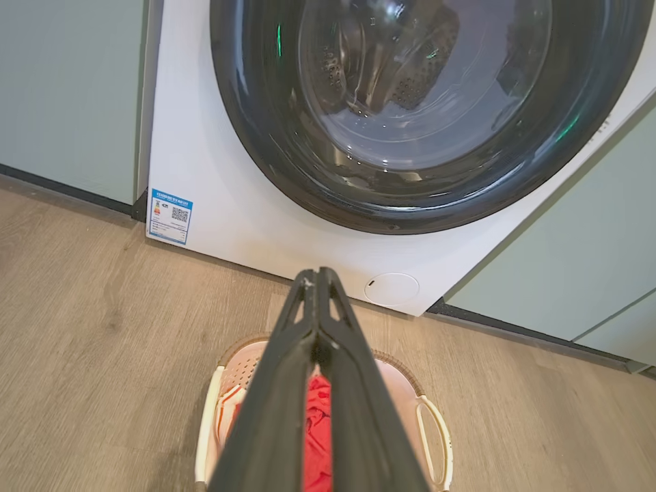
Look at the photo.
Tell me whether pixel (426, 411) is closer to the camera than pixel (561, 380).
yep
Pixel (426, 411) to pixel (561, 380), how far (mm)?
~646 mm
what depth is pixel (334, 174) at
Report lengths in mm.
~490 mm
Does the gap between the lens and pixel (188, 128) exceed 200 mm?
yep
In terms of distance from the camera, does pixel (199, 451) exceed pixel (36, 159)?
nope
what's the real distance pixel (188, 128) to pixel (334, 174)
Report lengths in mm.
~217 mm
